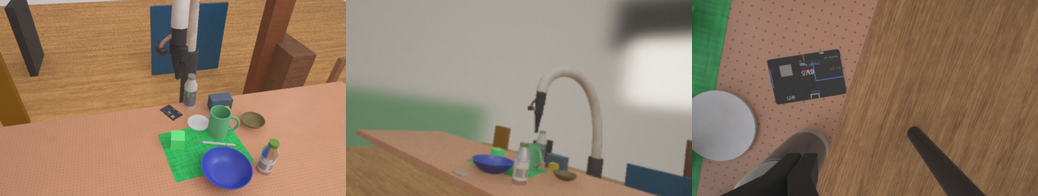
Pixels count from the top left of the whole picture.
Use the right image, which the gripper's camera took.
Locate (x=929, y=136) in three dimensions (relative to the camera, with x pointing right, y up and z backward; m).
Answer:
(0.389, -0.233, -1.187)

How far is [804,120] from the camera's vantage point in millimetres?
244

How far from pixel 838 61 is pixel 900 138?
102.7cm

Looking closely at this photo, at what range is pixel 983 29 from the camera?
1.106m

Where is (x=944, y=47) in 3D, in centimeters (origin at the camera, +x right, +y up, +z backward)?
(45.8, 29.1, -111.9)

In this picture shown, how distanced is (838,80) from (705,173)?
203 millimetres

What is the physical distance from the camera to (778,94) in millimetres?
239

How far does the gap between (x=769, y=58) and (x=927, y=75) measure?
1.027 metres

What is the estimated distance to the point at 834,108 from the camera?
242mm

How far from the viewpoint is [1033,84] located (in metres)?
1.148

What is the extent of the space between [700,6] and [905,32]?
3.321 feet

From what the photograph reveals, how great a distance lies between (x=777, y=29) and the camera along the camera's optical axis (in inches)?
9.06

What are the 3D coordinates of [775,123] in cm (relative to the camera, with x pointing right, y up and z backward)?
(-10.9, -3.2, -24.5)

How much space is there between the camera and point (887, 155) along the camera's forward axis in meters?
1.201

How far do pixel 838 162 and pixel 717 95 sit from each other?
1049mm

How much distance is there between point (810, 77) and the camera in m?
0.237

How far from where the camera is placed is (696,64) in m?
0.235

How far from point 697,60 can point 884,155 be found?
1.090 meters
